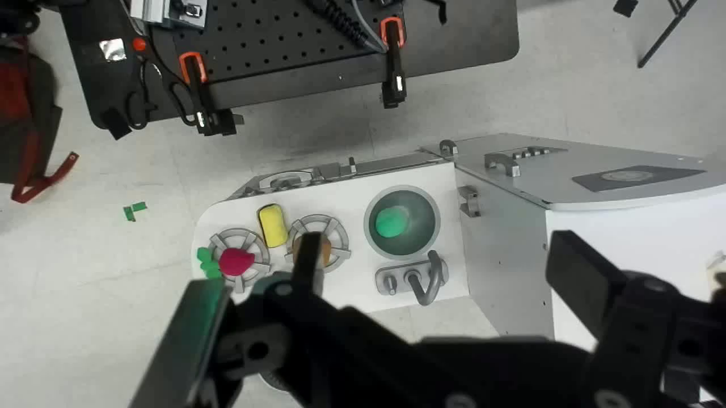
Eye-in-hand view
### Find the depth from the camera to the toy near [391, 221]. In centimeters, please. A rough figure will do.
88 centimeters, roughly.

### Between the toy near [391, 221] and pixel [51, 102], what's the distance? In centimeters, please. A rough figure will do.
Roughly 107 centimeters in a straight line.

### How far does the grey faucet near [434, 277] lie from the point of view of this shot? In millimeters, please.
Around 839 millimeters.

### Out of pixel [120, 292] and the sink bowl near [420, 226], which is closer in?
The sink bowl near [420, 226] sits closer.

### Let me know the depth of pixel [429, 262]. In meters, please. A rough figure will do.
Somewhere near 0.90 meters.

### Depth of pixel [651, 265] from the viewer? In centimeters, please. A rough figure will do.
Somewhere near 51 centimeters.

